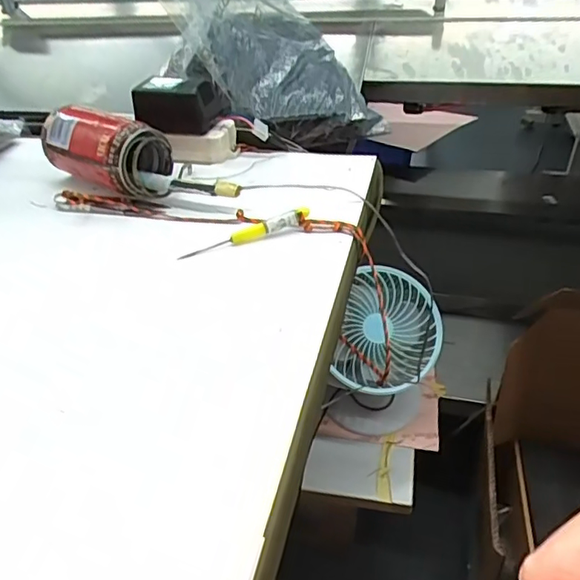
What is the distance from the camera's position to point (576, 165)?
1.958m

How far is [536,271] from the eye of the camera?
1.327 metres

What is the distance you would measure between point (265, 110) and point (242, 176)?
0.364ft

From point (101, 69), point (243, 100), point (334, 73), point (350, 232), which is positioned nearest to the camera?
point (350, 232)

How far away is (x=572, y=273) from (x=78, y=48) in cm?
117.6

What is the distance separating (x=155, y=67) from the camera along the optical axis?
2.602 ft

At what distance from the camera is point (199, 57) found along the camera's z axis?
0.535 m

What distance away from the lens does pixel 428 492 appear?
1.078 meters

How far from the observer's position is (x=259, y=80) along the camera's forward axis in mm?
583

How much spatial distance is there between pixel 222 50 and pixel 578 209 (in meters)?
1.197

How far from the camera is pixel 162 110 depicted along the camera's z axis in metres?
0.510

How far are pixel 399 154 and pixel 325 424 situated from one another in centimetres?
98.9

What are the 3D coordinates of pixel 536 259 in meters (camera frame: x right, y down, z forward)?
(0.609, -0.076, 1.324)

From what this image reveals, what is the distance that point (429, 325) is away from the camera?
774 mm

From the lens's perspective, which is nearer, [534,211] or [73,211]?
[73,211]

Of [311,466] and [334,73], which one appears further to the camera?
[311,466]

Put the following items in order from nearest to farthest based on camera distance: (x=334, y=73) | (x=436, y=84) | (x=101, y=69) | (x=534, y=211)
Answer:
(x=334, y=73) < (x=436, y=84) < (x=101, y=69) < (x=534, y=211)

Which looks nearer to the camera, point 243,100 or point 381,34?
point 243,100

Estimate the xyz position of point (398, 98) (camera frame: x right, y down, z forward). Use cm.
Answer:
(16.0, -28.3, 79.0)

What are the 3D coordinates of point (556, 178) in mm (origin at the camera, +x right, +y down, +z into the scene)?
(771, -323, 1549)

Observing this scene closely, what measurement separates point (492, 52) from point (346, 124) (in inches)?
10.89

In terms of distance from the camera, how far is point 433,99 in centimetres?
76.6

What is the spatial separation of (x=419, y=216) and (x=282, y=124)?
0.883 m
